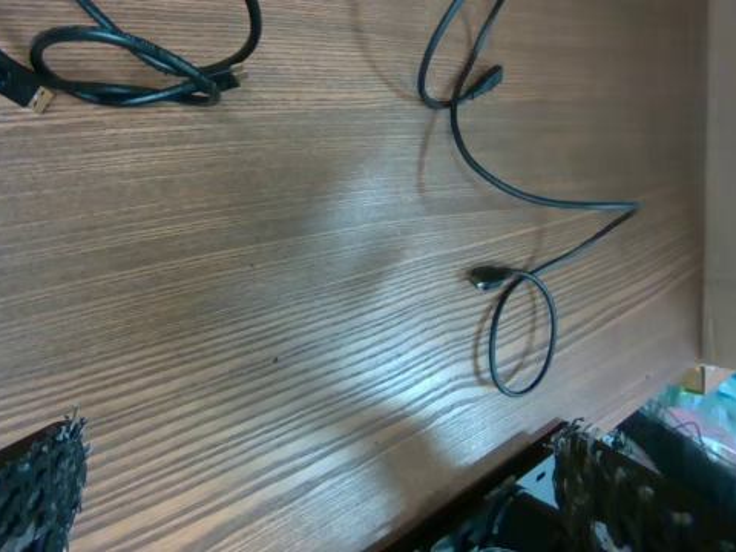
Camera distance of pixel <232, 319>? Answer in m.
Approximately 0.308 metres.
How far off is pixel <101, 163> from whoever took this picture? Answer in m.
Approximately 0.253 metres.
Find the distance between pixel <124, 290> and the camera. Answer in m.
Approximately 0.265 metres.
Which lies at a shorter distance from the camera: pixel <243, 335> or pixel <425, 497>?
Pixel <243, 335>.
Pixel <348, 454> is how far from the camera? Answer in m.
Approximately 0.377 metres.
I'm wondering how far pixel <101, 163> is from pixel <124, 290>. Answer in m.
Approximately 0.069 metres.
